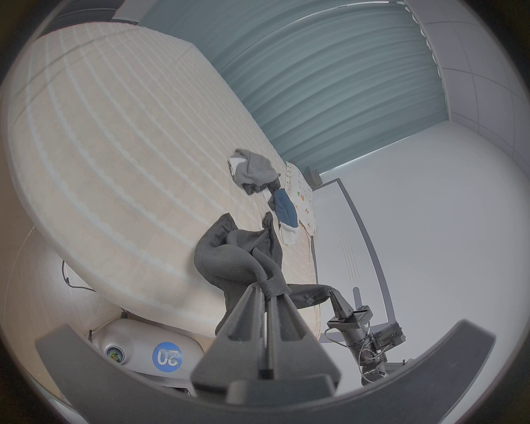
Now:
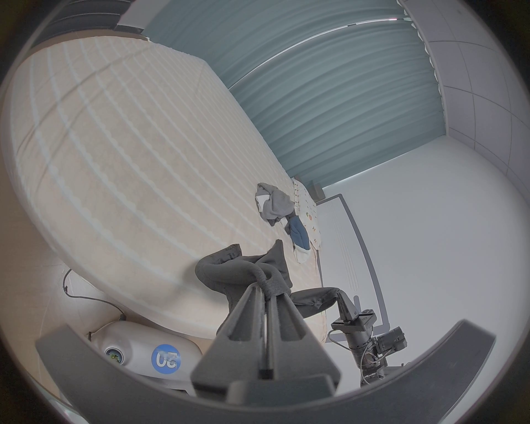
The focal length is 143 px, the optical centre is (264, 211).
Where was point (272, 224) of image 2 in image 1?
[248, 192]
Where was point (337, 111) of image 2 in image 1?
[332, 91]
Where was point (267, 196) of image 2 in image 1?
[243, 160]
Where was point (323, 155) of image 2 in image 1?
[319, 138]
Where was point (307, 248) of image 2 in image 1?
[295, 225]
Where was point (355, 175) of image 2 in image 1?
[354, 160]
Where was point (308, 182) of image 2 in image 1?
[304, 169]
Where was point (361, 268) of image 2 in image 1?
[362, 255]
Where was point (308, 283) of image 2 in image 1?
[298, 270]
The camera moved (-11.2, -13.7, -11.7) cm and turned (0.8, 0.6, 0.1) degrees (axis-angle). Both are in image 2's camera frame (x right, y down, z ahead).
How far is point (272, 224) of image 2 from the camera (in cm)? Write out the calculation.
Match in image 1: (248, 192)
Lens distortion: small
With the camera's turn undone = (248, 192) rotated by (-0.8, -0.6, -0.1) degrees = (246, 194)
Parallax in y = 194 − 224 = -30 px
Pixels from centre = 194 − 211 = -17 px
Depth = (focal length × move down − pixels from centre × move ahead) ÷ parallax = (143 × (-13.7) − (-17) × (-11.7)) ÷ (-30) = (-1959.1 − 198.9) ÷ (-30) = -2158 ÷ (-30) = 71.9 cm
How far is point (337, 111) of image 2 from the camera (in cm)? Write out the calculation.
Match in image 1: (332, 91)
Lens distortion: too large to triangulate
Depth by eye ≈ 126.1 cm
